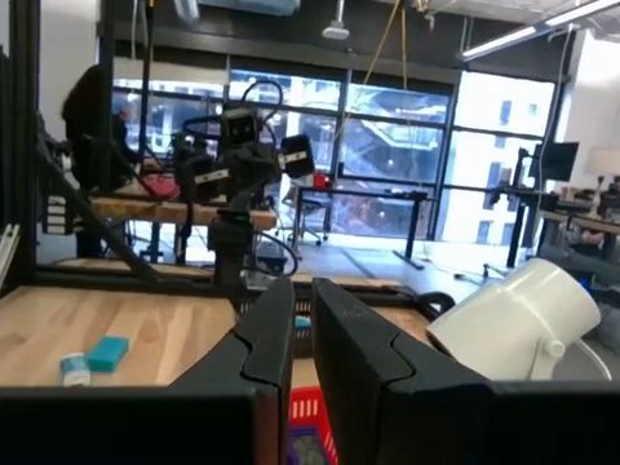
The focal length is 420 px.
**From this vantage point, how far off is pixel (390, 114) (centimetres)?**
around 468.4 centimetres

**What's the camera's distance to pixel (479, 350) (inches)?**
around 18.2 inches

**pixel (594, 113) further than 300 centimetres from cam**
yes

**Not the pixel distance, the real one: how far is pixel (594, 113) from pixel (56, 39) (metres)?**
around 5.261 metres

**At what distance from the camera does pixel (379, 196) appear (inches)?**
around 187.2 inches

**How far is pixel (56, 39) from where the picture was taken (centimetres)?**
around 310.4 centimetres

